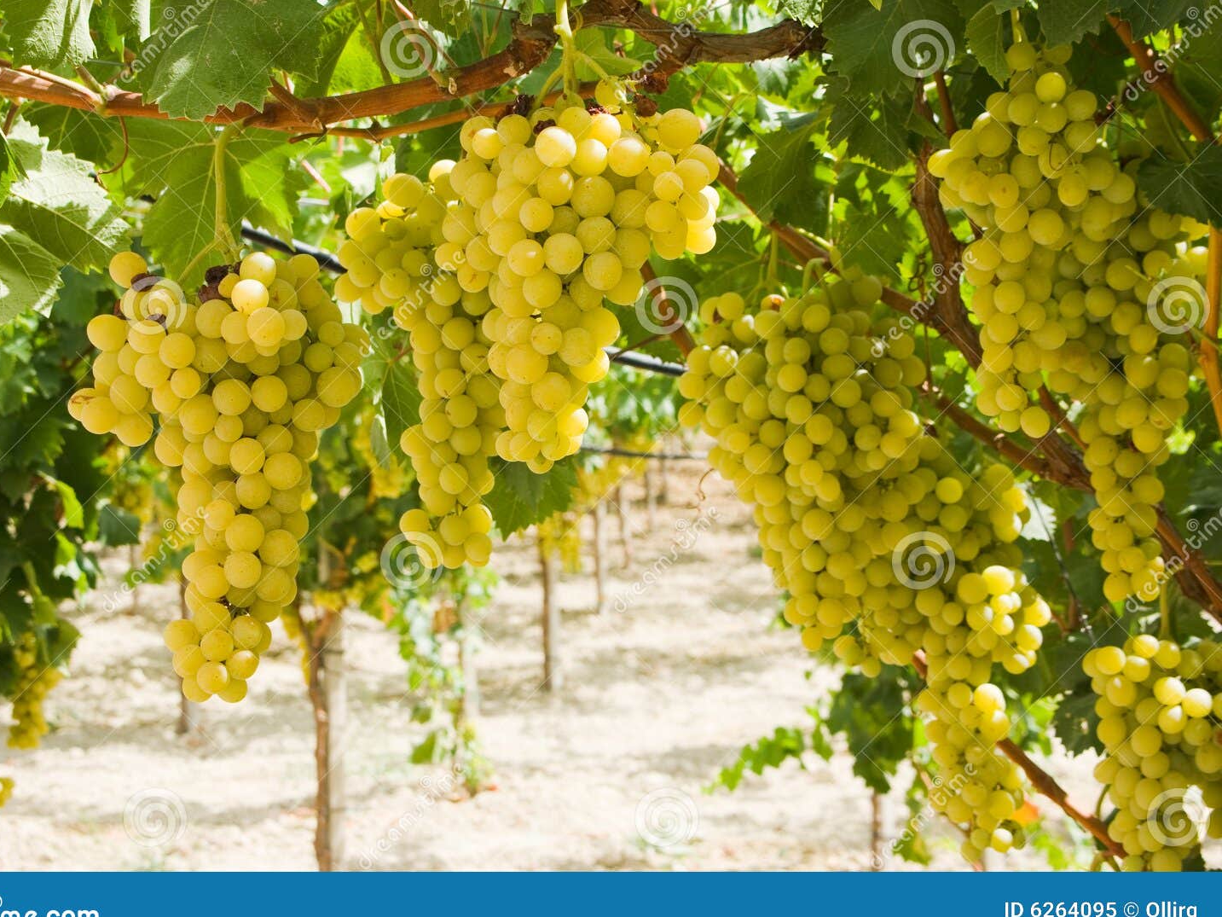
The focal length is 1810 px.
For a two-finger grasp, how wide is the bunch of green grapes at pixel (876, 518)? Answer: 131mm.
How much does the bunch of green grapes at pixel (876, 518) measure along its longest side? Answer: 320mm.
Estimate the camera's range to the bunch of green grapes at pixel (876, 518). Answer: 944mm.
